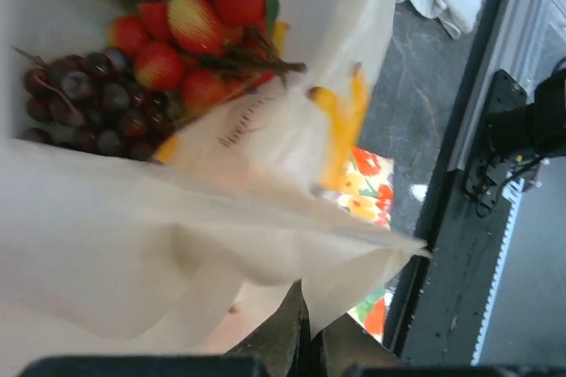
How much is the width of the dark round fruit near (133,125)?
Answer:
0.8 inches
